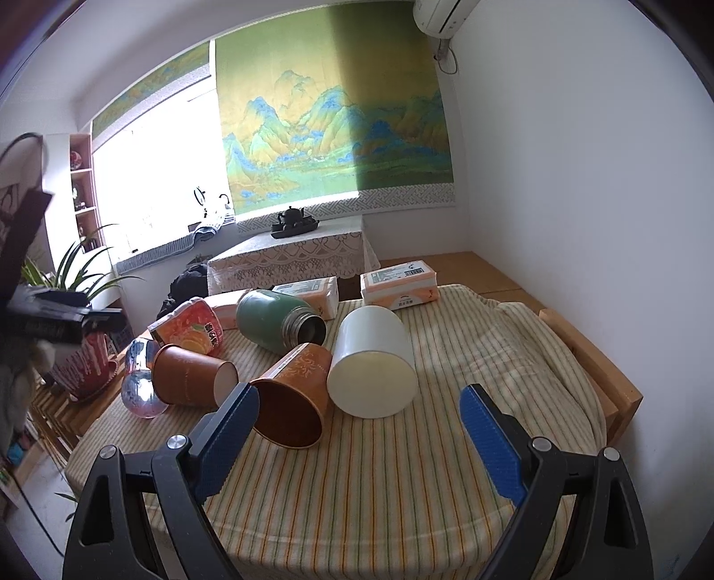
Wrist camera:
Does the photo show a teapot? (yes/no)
yes

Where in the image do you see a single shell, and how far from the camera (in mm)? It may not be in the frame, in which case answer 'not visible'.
not visible

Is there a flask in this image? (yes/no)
yes

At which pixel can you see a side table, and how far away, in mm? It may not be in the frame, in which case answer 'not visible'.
(290,261), 1107mm

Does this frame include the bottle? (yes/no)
yes

